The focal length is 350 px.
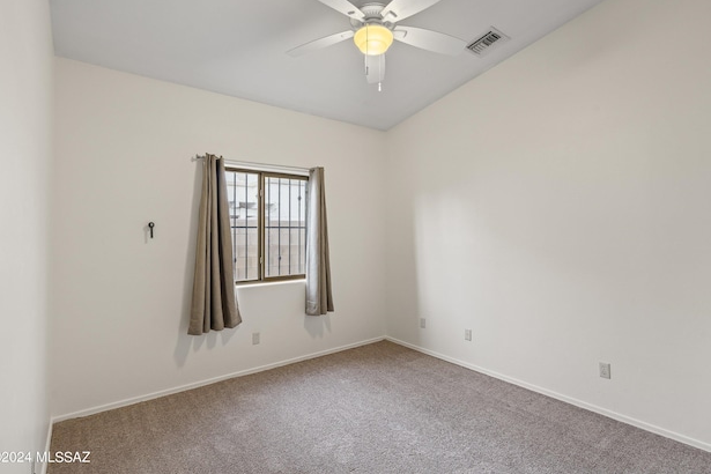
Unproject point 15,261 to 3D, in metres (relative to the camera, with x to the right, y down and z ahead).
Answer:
(-1.15, 0.08, 1.20)

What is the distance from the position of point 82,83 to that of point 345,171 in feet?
8.22

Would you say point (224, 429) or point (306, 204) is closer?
point (224, 429)

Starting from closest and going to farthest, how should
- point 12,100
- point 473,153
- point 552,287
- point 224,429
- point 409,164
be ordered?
1. point 12,100
2. point 224,429
3. point 552,287
4. point 473,153
5. point 409,164

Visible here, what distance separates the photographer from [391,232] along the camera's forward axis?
14.7 feet

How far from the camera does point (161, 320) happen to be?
2.99 meters

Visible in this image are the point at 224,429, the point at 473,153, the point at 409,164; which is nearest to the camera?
the point at 224,429

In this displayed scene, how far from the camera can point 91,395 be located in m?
2.71

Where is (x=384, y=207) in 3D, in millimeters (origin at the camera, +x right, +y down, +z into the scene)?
(382, -391, 4569)

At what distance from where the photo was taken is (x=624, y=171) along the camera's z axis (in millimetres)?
2512

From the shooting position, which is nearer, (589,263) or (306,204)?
(589,263)

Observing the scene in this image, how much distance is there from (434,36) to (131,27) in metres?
2.07

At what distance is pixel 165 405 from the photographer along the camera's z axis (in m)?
2.83

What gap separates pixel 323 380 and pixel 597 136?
3092 mm

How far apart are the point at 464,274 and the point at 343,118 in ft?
7.36

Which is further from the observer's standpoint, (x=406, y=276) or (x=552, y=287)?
(x=406, y=276)

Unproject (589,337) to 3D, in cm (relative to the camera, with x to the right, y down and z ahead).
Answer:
(182, 77, 269)

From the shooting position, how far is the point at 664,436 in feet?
7.57

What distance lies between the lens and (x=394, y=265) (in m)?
4.44

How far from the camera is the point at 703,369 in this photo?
218 cm

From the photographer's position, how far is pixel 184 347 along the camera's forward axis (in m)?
3.11

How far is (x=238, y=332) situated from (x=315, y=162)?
196cm

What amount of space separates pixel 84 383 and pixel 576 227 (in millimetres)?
4012
